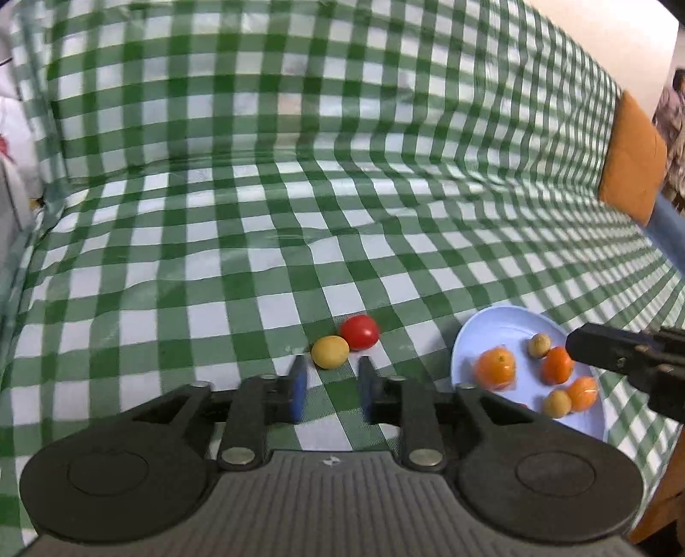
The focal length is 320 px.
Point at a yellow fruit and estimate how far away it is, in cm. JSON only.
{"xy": [329, 351], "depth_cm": 24.2}
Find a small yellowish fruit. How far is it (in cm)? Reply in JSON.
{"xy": [540, 343], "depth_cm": 27.1}
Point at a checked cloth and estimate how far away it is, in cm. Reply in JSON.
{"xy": [255, 172], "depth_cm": 40.4}
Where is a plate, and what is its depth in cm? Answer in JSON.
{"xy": [498, 325], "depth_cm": 29.4}
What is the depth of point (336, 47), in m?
0.356
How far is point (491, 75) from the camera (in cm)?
45.0
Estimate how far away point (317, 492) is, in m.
0.049
